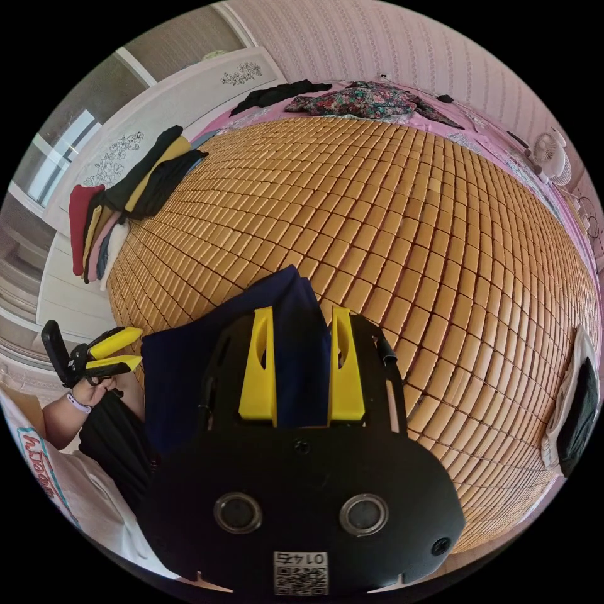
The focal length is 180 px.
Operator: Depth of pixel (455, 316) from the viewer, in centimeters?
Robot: Its depth is about 15.1 cm.
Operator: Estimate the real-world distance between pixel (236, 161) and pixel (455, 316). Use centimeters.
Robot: Somewhere around 54.8 cm.
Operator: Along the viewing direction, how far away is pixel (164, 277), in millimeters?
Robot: The depth is 281 mm.
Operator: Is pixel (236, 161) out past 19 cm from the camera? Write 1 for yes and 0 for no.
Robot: 1
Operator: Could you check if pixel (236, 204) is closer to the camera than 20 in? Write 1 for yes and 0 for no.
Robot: 1
